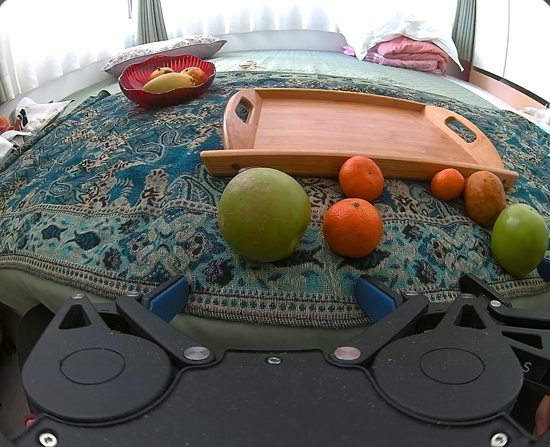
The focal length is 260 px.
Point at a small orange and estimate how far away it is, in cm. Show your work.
Position in the image: (352, 224)
Edge pixels: (352, 198), (352, 257)
Span in the image = 257 − 198 = 59 px
Actual span ≈ 3.8 cm
Distance from the camera = focal length × actual span / span in the image = 260 × 3.8 / 59 = 16.7 cm
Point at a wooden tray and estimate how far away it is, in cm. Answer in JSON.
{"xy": [295, 131], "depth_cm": 30.1}
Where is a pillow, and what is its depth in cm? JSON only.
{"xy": [201, 45], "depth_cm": 110.9}
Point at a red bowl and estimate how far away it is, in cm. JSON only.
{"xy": [134, 76], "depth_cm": 45.1}
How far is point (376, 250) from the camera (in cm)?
16.6
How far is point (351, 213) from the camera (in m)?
0.155
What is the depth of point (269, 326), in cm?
13.1
